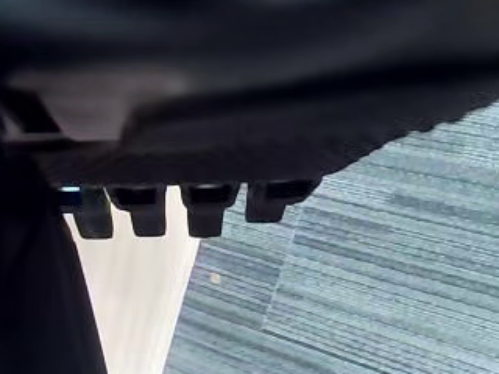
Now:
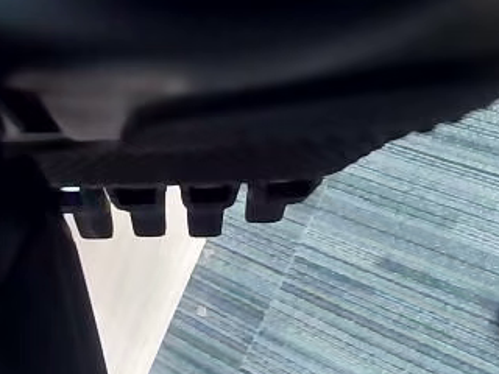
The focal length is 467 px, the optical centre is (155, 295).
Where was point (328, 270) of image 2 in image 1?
[339, 215]
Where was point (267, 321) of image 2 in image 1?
[283, 277]
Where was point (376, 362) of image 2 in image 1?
[401, 300]
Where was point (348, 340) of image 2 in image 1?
[370, 283]
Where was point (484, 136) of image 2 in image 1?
hidden
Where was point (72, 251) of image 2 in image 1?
on the gripper
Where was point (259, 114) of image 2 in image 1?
on the gripper
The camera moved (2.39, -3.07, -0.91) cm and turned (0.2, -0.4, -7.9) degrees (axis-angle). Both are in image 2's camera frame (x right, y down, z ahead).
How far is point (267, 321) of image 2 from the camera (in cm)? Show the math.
In image 1: (283, 277)
Lens distortion: small
With the camera's turn undone = (283, 277) rotated by (-0.2, 0.4, 7.9) degrees = (288, 297)
Disparity in y = 297 − 321 = -24 px
Pixels from centre = 297 − 295 = 2 px
Depth = (focal length × move down − pixels from centre × move ahead) ÷ disparity = (467 × (-3.07) − 2 × (-0.91)) ÷ (-24) = (-1433.69 − (-1.82)) ÷ (-24) = -1431.87 ÷ (-24) = 59.7 cm
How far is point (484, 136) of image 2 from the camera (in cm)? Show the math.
In image 1: hidden, so can't triangulate
Depth by eye ≈ 49.0 cm
